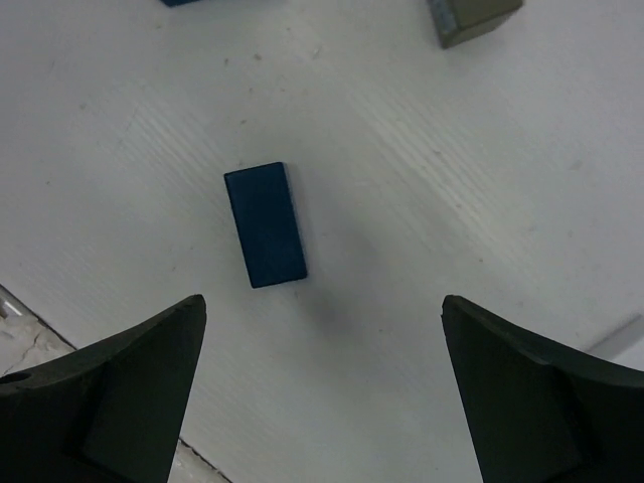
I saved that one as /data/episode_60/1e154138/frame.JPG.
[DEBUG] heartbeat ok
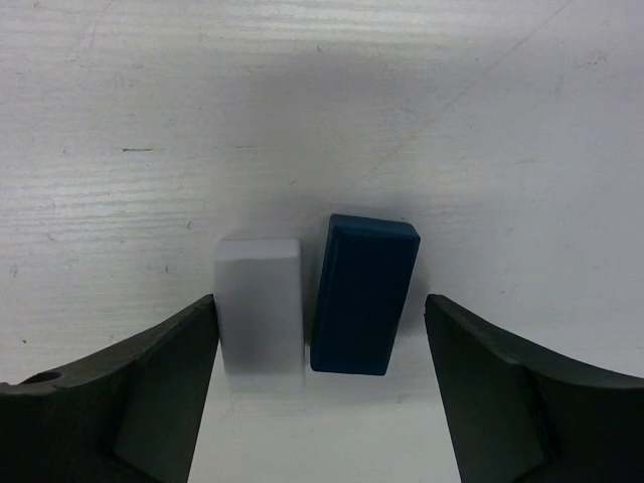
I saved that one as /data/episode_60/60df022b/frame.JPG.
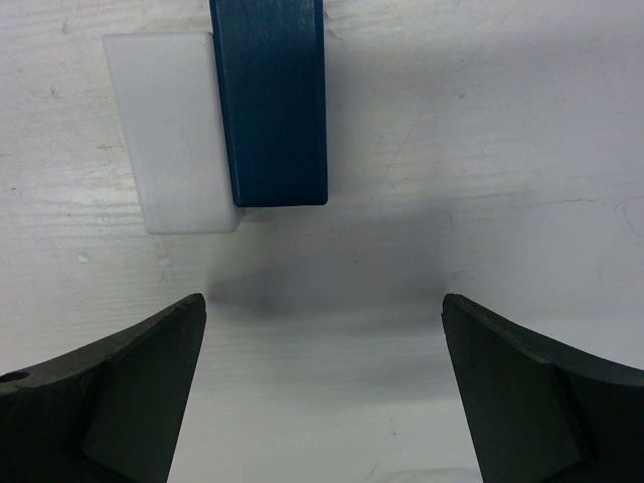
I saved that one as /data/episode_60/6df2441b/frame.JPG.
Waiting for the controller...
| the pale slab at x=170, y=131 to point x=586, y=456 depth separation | 46 mm |
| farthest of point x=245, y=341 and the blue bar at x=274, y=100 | Point x=245, y=341 |
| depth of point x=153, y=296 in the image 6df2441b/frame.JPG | 155 mm |
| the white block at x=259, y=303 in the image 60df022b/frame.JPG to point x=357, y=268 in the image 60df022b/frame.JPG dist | 35 mm |
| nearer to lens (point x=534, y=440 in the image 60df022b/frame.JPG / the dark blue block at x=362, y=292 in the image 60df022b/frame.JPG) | Point x=534, y=440 in the image 60df022b/frame.JPG |
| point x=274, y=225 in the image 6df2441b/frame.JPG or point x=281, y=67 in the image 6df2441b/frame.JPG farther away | Point x=274, y=225 in the image 6df2441b/frame.JPG |
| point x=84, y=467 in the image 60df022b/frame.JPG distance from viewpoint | 66 mm |
